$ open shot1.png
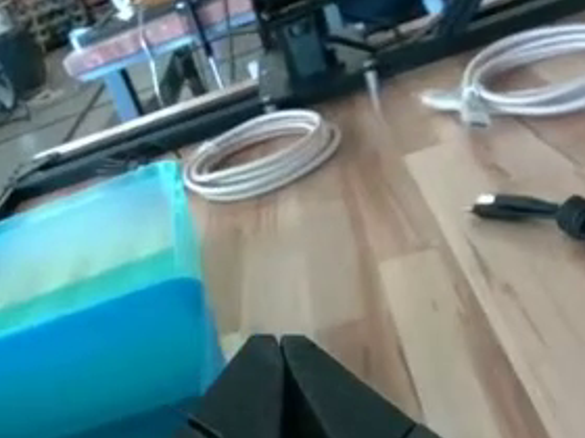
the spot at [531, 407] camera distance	0.294 m
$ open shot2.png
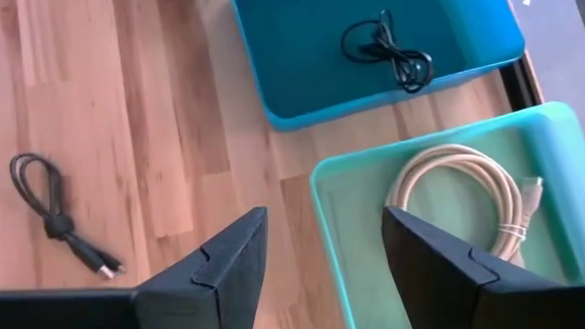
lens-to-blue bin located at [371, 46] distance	0.330 m
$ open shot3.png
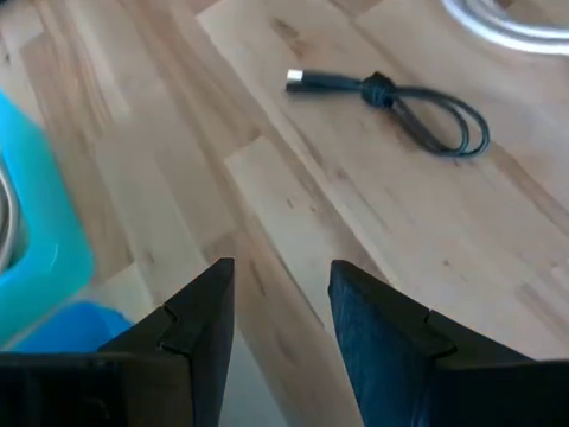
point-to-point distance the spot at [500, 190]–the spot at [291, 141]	0.131 m
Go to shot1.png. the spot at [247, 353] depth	0.096 m
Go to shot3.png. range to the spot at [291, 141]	0.270 m
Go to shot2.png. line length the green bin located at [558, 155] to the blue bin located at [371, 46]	0.213 m
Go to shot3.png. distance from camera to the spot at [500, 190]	0.229 m
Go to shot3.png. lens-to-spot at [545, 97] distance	0.244 m
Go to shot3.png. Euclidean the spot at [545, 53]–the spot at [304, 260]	0.200 m
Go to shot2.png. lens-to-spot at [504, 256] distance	0.303 m
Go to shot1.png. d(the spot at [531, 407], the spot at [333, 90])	0.492 m
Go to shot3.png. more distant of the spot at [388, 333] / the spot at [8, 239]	The spot at [8, 239]
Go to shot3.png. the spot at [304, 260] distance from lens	0.237 m
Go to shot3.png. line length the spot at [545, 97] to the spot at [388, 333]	0.239 m
